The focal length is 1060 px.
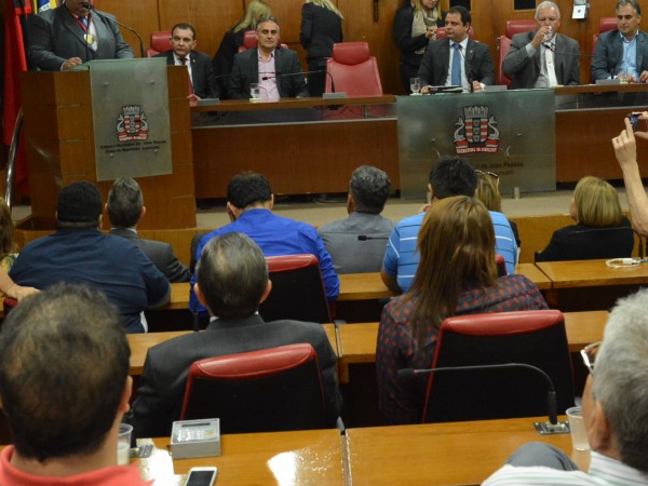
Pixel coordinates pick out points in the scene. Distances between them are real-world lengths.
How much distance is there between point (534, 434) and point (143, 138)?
4938 millimetres

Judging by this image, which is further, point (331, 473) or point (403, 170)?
point (403, 170)

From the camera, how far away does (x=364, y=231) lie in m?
4.49

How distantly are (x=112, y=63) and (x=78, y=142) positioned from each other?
0.54 meters

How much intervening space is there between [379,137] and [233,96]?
137 centimetres

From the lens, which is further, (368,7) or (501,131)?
(368,7)

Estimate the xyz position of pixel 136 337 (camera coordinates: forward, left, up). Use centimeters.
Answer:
(338, 60, -30)

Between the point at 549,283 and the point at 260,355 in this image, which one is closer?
the point at 260,355

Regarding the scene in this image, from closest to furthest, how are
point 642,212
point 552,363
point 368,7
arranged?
point 552,363 → point 642,212 → point 368,7

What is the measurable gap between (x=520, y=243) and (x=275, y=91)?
340 centimetres

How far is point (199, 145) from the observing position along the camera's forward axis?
814 cm

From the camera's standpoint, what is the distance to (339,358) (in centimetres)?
312

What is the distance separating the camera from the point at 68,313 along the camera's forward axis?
146cm

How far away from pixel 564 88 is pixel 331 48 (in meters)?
2.81

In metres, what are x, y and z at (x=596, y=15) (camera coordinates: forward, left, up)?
(10.78, -2.79, 2.32)

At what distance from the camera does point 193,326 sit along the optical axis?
4.23 metres

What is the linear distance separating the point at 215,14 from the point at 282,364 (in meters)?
8.52

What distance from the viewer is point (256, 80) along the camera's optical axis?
28.4 feet

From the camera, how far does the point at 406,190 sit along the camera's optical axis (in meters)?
8.07

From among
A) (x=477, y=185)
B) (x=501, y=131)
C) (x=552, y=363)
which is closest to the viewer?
(x=552, y=363)

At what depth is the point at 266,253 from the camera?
4.14m

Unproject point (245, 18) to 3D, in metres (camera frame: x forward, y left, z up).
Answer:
(9.86, 0.73, 2.09)

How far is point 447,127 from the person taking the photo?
7965 mm
